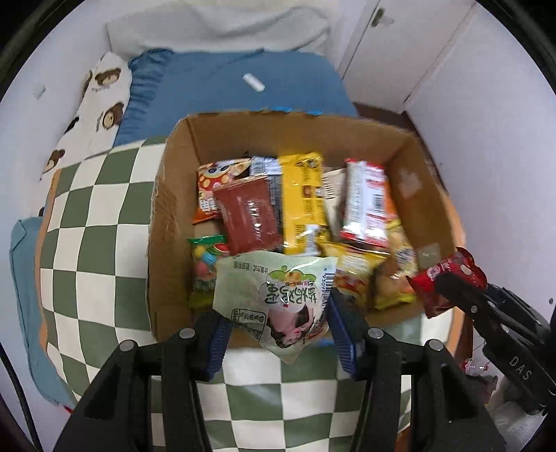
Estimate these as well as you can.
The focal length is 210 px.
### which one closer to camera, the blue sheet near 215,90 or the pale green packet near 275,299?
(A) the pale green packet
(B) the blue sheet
A

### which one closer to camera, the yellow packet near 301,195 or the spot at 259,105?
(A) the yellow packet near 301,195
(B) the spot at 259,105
A

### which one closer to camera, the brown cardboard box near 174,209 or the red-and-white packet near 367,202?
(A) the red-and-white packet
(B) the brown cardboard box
B

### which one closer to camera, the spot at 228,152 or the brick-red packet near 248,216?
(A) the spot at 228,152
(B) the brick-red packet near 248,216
B

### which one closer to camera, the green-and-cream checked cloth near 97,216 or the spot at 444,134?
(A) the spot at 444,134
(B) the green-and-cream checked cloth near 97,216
B

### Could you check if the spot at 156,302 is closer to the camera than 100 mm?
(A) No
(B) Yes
A

